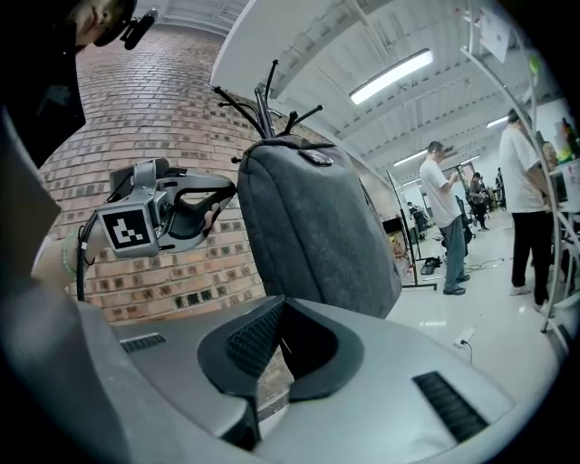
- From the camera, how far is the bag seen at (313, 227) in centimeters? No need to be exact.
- 17 cm.
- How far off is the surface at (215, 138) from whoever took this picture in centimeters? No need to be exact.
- 69 cm.
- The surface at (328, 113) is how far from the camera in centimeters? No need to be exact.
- 173 cm.
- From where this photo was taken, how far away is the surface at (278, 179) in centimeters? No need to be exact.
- 18 cm.
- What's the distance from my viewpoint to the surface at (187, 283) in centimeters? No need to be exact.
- 47 cm.
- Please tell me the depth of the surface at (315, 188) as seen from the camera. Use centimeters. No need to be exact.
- 18 cm.
